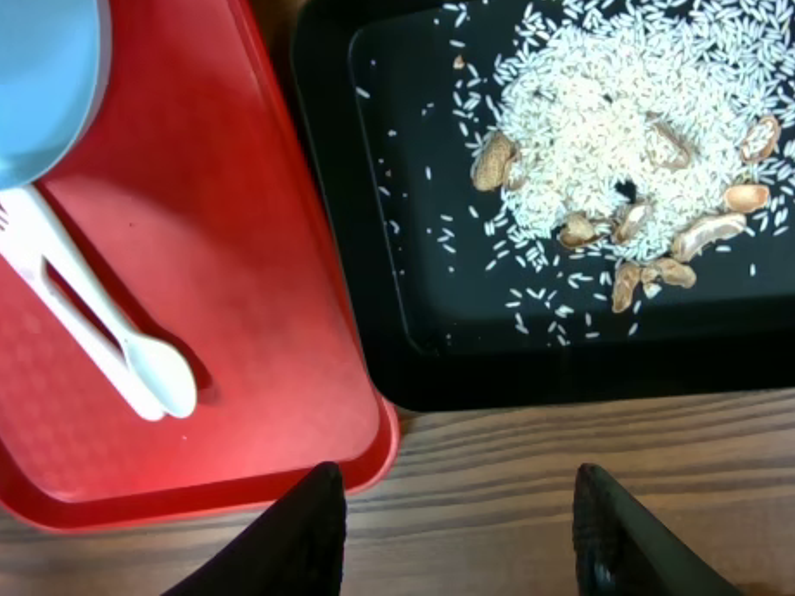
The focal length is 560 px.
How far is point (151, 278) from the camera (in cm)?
30.7
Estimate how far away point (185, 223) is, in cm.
29.2
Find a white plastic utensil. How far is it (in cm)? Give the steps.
Location: (154, 360)
Opposite edges: (12, 189), (194, 408)
Size in the image = sqrt((194 - 12)^2 + (408 - 189)^2) = 285 px
True size: about 15.0 cm
Distance from the camera = focal length * true size / size in the image = 560 * 15.0 / 285 = 29.5 cm
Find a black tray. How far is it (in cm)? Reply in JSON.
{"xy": [726, 339], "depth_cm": 26.7}
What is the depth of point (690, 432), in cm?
29.0
